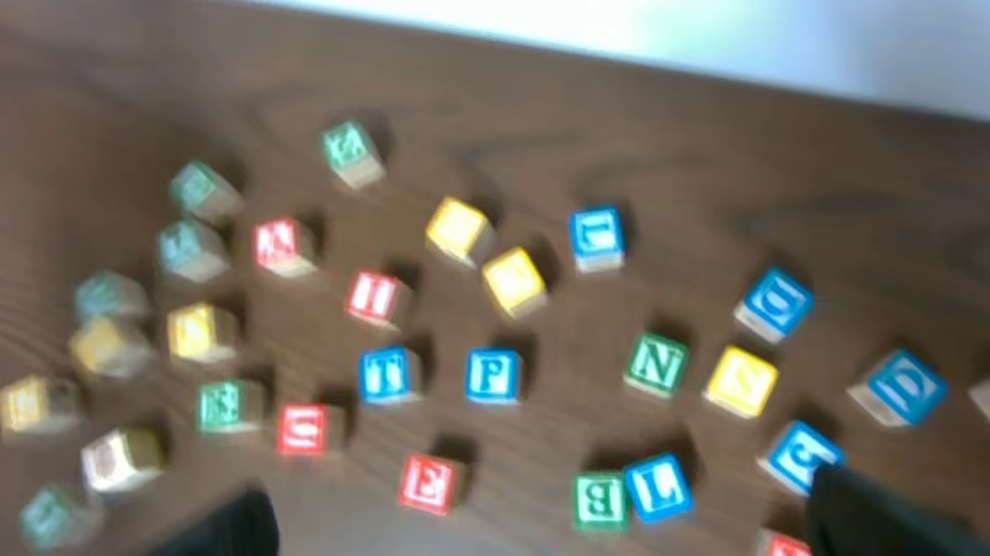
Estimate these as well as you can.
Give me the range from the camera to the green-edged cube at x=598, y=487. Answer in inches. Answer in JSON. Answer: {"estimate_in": 12.8}
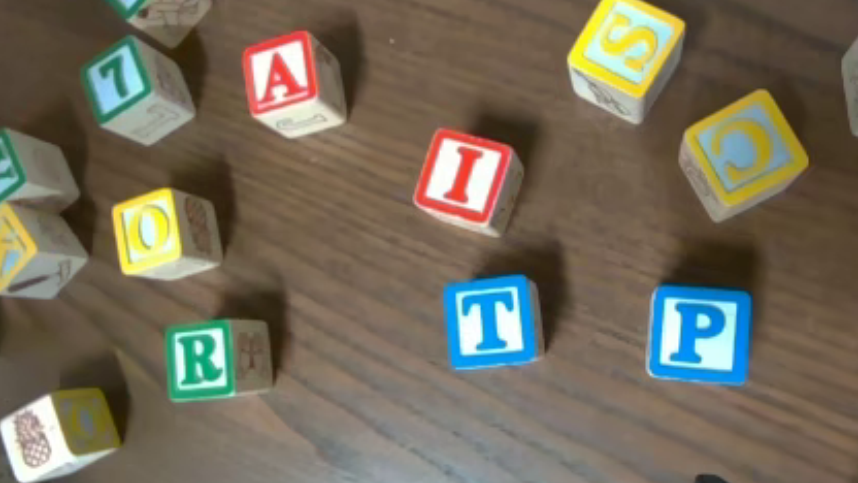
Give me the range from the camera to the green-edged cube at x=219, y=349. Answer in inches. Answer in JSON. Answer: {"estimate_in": 10.2}
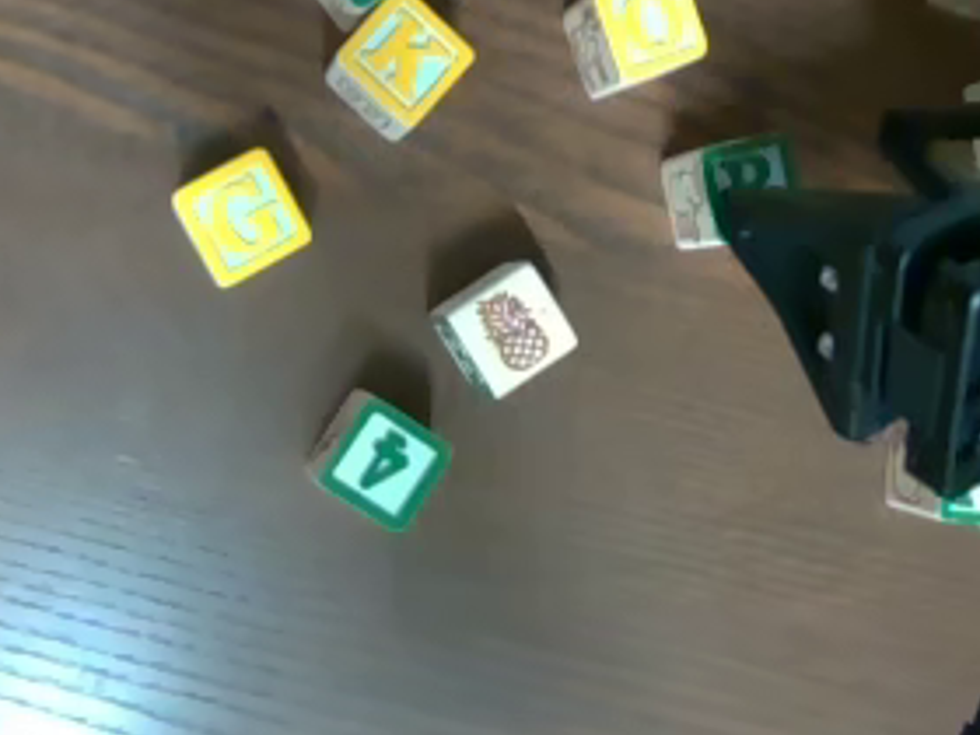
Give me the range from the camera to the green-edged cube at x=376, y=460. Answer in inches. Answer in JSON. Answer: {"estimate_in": 12.9}
